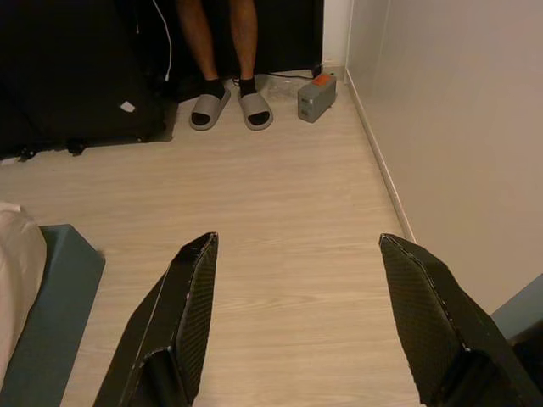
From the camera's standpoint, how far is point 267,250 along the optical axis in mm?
973

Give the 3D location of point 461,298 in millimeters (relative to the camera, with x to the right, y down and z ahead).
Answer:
(42, 22, 77)

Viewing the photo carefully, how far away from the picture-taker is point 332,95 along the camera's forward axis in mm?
1338

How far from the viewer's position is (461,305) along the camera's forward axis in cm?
7.5

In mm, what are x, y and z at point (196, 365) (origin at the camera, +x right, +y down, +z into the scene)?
(-17, 38, 80)

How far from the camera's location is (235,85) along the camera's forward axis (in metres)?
1.488

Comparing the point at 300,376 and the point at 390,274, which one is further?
the point at 300,376

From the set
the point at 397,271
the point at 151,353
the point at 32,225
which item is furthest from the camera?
the point at 32,225

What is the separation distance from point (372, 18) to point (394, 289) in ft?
3.693

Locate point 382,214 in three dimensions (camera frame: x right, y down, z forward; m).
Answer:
(0.321, 0.042, 1.018)

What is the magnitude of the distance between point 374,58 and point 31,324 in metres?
1.096

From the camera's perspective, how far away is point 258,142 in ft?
4.139

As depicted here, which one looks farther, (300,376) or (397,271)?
(300,376)

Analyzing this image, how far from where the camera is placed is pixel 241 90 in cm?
135.3

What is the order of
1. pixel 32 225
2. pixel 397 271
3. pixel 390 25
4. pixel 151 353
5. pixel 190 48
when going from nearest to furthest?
1. pixel 151 353
2. pixel 397 271
3. pixel 32 225
4. pixel 390 25
5. pixel 190 48

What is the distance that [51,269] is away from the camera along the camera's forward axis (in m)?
0.764

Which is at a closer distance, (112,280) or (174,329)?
(174,329)

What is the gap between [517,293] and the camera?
532mm

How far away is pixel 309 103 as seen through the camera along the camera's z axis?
1.257m

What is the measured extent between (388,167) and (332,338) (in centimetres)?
51.7

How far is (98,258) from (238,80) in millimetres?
912

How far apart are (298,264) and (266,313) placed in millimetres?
157

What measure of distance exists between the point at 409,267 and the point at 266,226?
3.068ft
